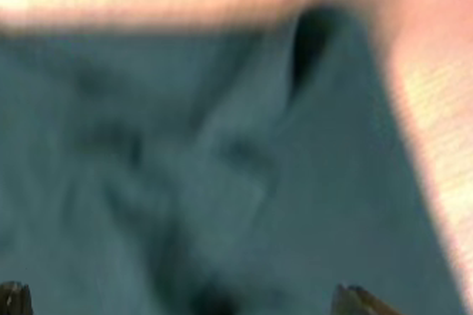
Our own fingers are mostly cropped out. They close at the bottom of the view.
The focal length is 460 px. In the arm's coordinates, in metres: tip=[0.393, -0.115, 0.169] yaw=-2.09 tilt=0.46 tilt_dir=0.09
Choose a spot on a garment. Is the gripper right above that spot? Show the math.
Garment: at (154, 171)
Spot straight below the gripper: (267, 178)
Gap right in the image: about -0.069 m
Gap up in the image: about 0.001 m
Image right, in the arm's axes = (cos(yaw), sin(yaw)) = (cos(-2.09), sin(-2.09)) = (-0.496, -0.868)
Image up, in the arm's axes = (-sin(yaw), cos(yaw)) = (0.868, -0.496)
Move = gap right * image right + gap up * image up = -0.069 * (-0.496, -0.868) + 0.001 * (0.868, -0.496) = (0.035, 0.059) m
Target = tip + move = (0.393, -0.115) + (0.035, 0.059) = (0.428, -0.056) m
Length of the move = sqrt(0.035^2 + 0.059^2) = 0.069 m
Lined up (within 0.02 m)? 0.069 >= 0.02, so no
